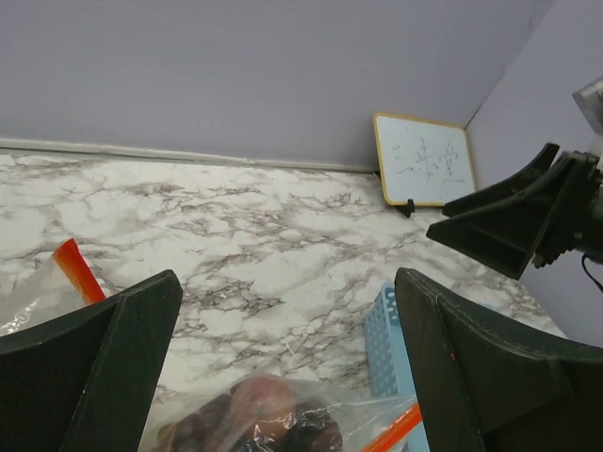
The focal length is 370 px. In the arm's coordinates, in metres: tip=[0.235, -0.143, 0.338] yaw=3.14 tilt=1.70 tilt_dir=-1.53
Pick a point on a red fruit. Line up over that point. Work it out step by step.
Red fruit: pixel (262, 405)
Spot straight below the gripper: (212, 442)
Gap right in the picture ≈ 0.032 m
Gap up in the picture ≈ 0.024 m
Picture right, in the arm's axes = (cos(yaw), sin(yaw)) = (cos(3.14), sin(3.14)) = (-1.000, 0.002)
Picture up, in the arm's axes = (-sin(yaw), cos(yaw)) = (-0.002, -1.000)
Move = gap right × picture right + gap up × picture up = 0.032 × (-1.000, 0.002) + 0.024 × (-0.002, -1.000) = (-0.032, -0.024) m
New position = tip + move = (0.235, -0.143) + (-0.032, -0.024) = (0.203, -0.167) m
Length of the move = √((-0.032)² + (-0.024)²) = 0.040 m
Lined up before moving (within 0.02 m)? 0.040 ≥ 0.02, so no
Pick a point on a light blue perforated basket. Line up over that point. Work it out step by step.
Light blue perforated basket: pixel (390, 376)
Spot straight below the gripper: (212, 442)
Gap right in the picture ≈ 0.202 m
Gap up in the picture ≈ 0.110 m
Picture right, in the arm's axes = (cos(yaw), sin(yaw)) = (cos(3.14), sin(3.14)) = (-1.000, 0.002)
Picture up, in the arm's axes = (-sin(yaw), cos(yaw)) = (-0.002, -1.000)
Move = gap right × picture right + gap up × picture up = 0.202 × (-1.000, 0.002) + 0.110 × (-0.002, -1.000) = (-0.202, -0.110) m
New position = tip + move = (0.235, -0.143) + (-0.202, -0.110) = (0.033, -0.253) m
Length of the move = √((-0.202)² + (-0.110)²) = 0.230 m
Lined up before moving (within 0.02 m)? 0.230 ≥ 0.02, so no
